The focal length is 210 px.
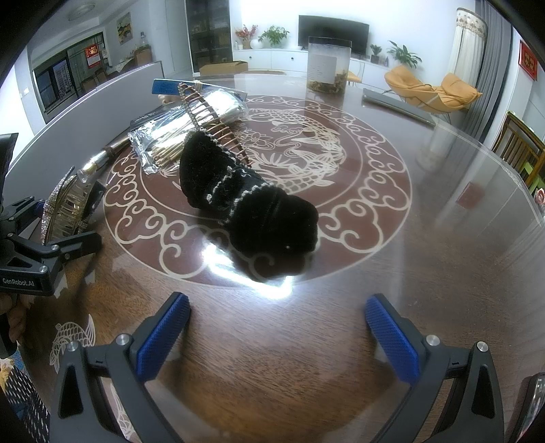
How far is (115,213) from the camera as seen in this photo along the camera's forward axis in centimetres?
14.6

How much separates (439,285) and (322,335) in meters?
0.091

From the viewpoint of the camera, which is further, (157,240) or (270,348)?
(157,240)

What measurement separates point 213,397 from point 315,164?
0.617 ft

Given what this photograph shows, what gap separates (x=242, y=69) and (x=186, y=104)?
8.972ft

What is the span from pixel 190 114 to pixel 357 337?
199mm

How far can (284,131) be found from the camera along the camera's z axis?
0.706ft

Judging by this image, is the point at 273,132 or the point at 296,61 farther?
the point at 296,61

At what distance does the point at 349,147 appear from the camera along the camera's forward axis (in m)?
0.201

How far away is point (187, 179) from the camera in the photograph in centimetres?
11.6

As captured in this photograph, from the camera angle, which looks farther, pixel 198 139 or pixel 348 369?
pixel 198 139

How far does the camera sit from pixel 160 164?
17.6cm

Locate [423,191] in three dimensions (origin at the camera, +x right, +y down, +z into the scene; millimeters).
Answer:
(144, -44, 166)

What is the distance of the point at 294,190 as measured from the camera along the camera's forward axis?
0.521ft

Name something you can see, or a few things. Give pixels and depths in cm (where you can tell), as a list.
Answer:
- black velvet hair clip (248, 204): 10.2 cm
- dark flat bar (396, 106): 30.7 cm
- bow clip (64, 208)
- clear jar (328, 65)

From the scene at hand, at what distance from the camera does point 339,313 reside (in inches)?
4.16

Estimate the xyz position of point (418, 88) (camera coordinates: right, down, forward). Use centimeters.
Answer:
(109.9, -114.2, 104.7)

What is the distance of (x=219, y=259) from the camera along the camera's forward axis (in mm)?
125
